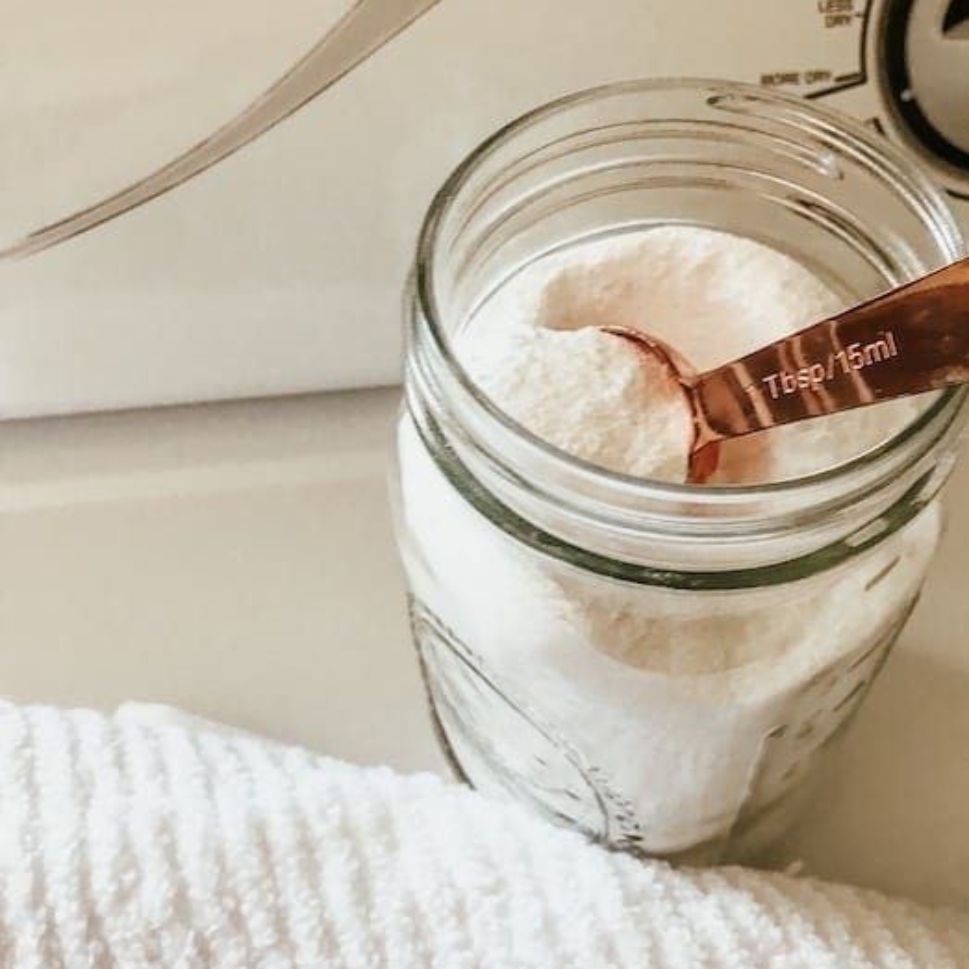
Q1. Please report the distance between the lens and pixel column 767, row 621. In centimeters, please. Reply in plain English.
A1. The depth at pixel column 767, row 621 is 37.5 cm.

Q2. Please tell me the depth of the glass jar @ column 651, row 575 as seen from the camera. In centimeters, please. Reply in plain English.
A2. The z-distance from the camera to the glass jar @ column 651, row 575 is 35.3 cm.

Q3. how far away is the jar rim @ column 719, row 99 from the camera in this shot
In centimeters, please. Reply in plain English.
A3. As far as I can tell, the jar rim @ column 719, row 99 is 39.0 cm from the camera.

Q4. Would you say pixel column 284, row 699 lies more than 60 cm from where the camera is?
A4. no

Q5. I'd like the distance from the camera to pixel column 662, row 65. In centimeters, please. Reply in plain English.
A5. The distance between the lens and pixel column 662, row 65 is 39.0 cm.

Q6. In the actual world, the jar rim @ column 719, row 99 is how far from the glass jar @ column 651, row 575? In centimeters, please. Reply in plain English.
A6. The direct distance between the jar rim @ column 719, row 99 and the glass jar @ column 651, row 575 works out to 8.6 cm.

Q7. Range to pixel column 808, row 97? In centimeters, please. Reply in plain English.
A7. Pixel column 808, row 97 appears at a camera distance of 39.7 cm.

